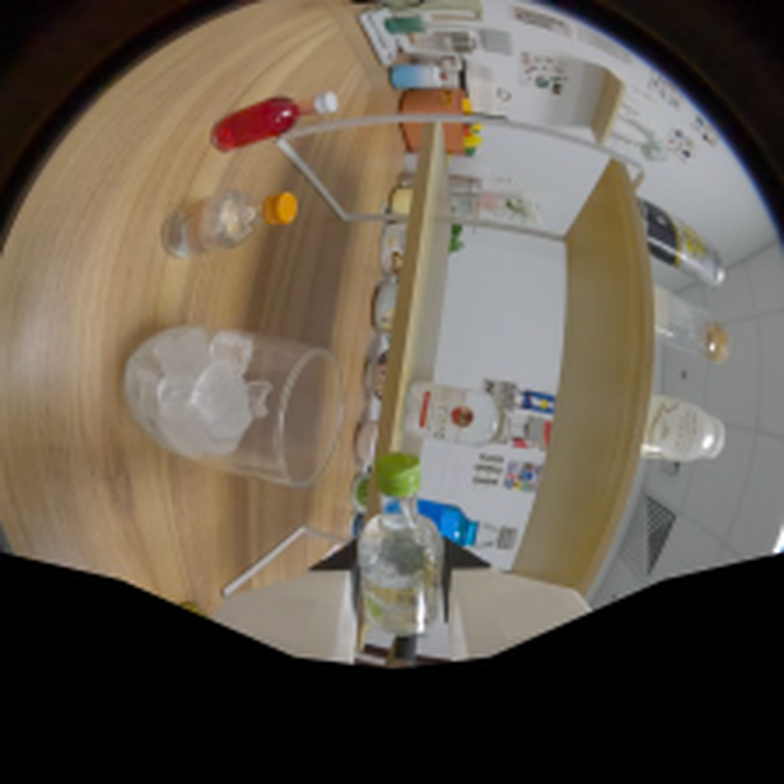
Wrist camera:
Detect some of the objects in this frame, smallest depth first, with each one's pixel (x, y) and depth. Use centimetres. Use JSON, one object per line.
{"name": "ice cube", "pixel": [257, 390], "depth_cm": 10.6}
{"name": "ice cube", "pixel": [218, 397], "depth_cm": 10.6}
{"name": "ice cube", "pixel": [173, 393], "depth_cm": 11.0}
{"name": "ice cube", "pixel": [190, 435], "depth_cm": 11.2}
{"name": "ice cube", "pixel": [145, 383], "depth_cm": 11.4}
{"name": "ice cube", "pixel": [180, 355], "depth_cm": 11.6}
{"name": "ice cube", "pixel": [236, 348], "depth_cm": 11.7}
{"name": "white labeled bottle", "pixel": [432, 411], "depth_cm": 19.5}

